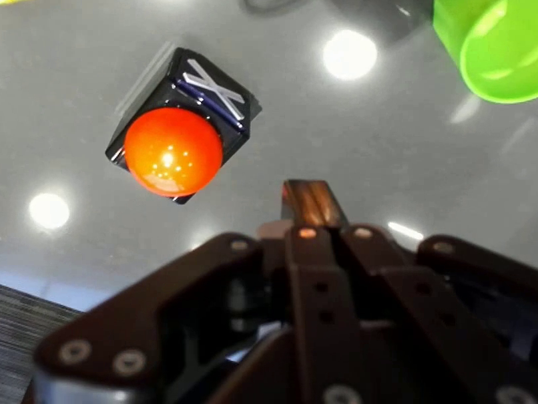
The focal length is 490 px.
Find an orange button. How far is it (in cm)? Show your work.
Pixel: (171, 145)
Endpoints: (125, 152), (221, 152)
Size in the image = 221 − 125 = 96 px
Physical size ≈ 8.6 cm
Depth = focal length × physical size / size in the image = 490 × 8.6 / 96 = 43.9 cm
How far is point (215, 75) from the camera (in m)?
0.471
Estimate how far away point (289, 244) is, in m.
0.123
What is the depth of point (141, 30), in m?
0.472
